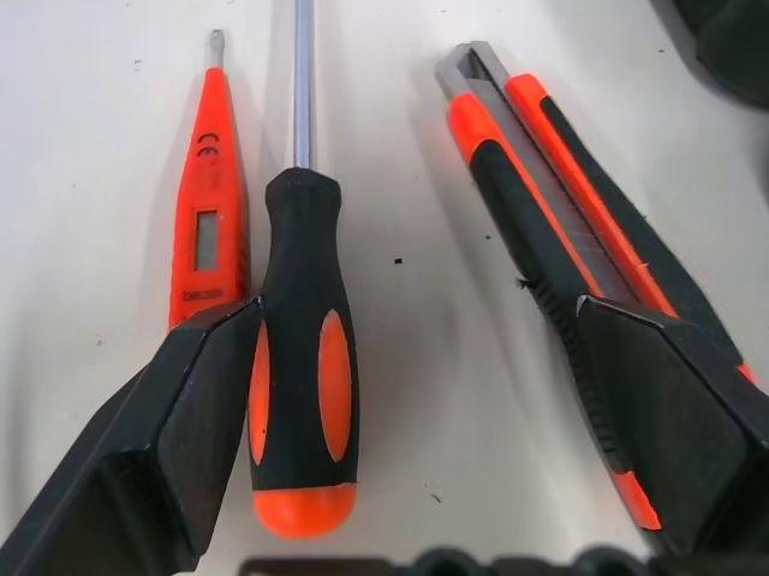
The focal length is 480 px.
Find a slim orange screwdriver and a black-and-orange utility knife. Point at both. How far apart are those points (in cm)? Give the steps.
Slim orange screwdriver: at (303, 399), depth ≈ 9.2 cm
Black-and-orange utility knife: at (677, 411), depth ≈ 6.9 cm
Offset in the image plane ≈ 5.8 cm
Depth offset = 9.2 - 6.9 = 2.3 cm
Total distance = √(offset in the image plane² + depth offset²) = √(5.8² + 2.3²) = 6.2 cm
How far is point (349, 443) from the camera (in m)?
0.095
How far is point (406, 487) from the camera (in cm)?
9.9
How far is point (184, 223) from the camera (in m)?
0.110
